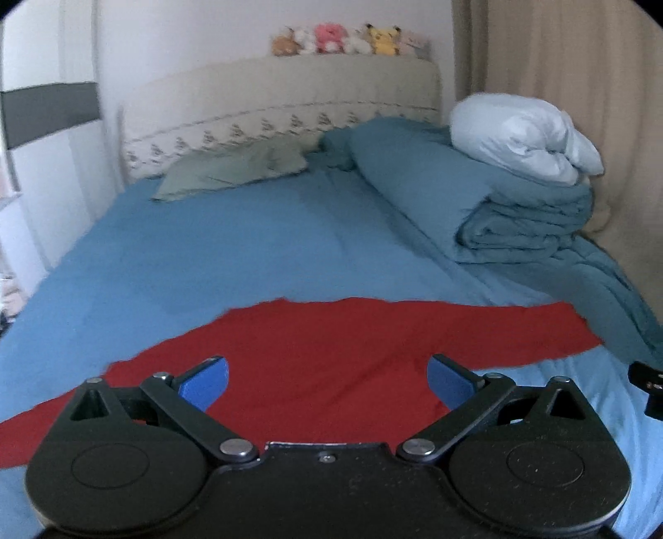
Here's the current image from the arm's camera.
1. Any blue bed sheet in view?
Yes
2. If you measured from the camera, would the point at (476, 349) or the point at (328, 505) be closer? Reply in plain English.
The point at (328, 505) is closer to the camera.
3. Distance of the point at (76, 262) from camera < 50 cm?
No
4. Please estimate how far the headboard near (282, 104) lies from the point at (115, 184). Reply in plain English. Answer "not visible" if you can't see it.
That's roughly 103.4 cm.
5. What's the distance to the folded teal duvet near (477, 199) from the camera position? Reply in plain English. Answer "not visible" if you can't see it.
I'd estimate 54.0 cm.
